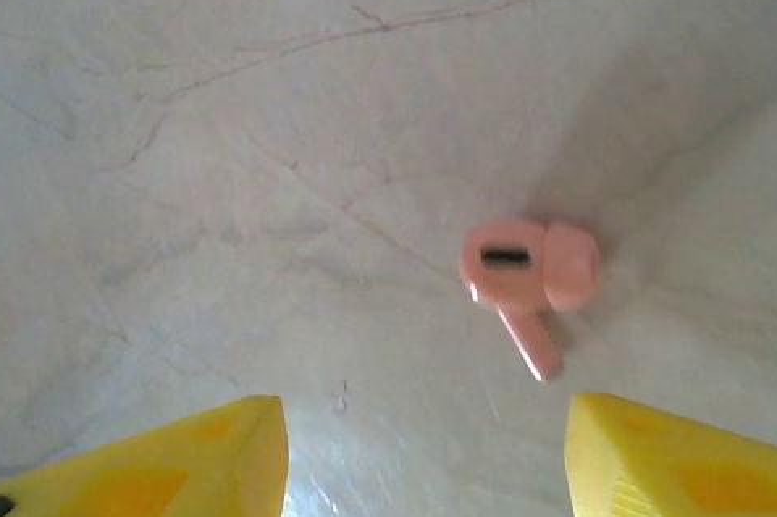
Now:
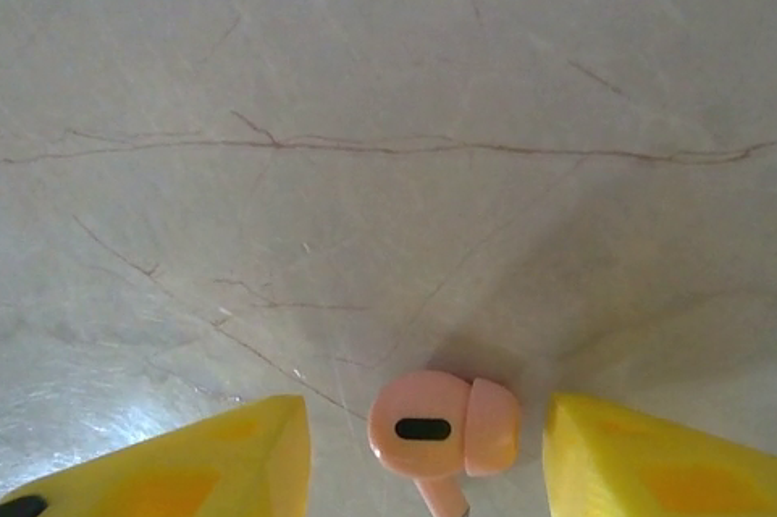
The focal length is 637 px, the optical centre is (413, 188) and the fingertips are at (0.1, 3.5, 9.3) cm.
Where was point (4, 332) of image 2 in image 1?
[190, 242]
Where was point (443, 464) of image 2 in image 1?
[525, 293]
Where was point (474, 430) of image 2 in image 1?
[551, 259]
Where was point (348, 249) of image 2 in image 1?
[444, 114]
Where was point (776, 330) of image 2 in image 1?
out of view
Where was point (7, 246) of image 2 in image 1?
[194, 161]
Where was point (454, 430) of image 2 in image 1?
[533, 259]
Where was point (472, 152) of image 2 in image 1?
[535, 1]
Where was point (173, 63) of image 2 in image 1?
out of view
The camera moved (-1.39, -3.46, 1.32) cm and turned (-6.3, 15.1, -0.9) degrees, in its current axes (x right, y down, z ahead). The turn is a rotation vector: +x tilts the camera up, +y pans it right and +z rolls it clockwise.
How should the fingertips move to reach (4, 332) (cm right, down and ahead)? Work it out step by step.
In image 1: (190, 242)
Lens distortion: small
Without the rotation = (190, 242) rotated by (6.3, -15.1, 0.9) degrees = (-22, 169)
Parallax in y = 169 − 332 = -163 px
Pixels from centre = 169 − 188 = -19 px
Depth = (focal length × move down − pixels from centre × move ahead) ÷ parallax = (637 × (-3.46) − (-19) × 1.32) ÷ (-163) = (-2204.02 − (-25.08)) ÷ (-163) = -2178.94 ÷ (-163) = 13.4 cm
Right of the camera ≈ -8.8 cm
Down from the camera ≈ 3.0 cm
Offset = (right, down, depth) − fingertips = (-8.8, 3.0, 13.4) − (0.1, 3.5, 9.3) = (-8.9, -0.5, 4.1) cm
If I closed now, would that point be between the fingertips? no
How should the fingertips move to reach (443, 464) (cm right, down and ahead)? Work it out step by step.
In image 1: (525, 293)
Lens distortion: small
Without the rotation = (525, 293) rotated by (6.3, -15.1, 0.9) degrees = (354, 221)
Parallax in y = 221 − 464 = -243 px
Pixels from centre = 221 − 188 = 33 px
Depth = (focal length × move down − pixels from centre × move ahead) ÷ parallax = (637 × (-3.46) − 33 × 1.32) ÷ (-243) = (-2204.02 − 43.56) ÷ (-243) = -2247.58 ÷ (-243) = 9.2 cm
Right of the camera = (x − centre x) × depth ÷ focal length = (443 − 413) × 9.2 ÷ 637 = 0.4 cm
Down from the camera = (y − centre y) × depth ÷ focal length = (464 − 188) × 9.2 ÷ 637 = 4.0 cm
Offset = (right, down, depth) − fingertips = (0.4, 4.0, 9.2) − (0.1, 3.5, 9.3) = (0.3, 0.5, -0.1) cm
If I closed now, would that point be between the fingertips? yes
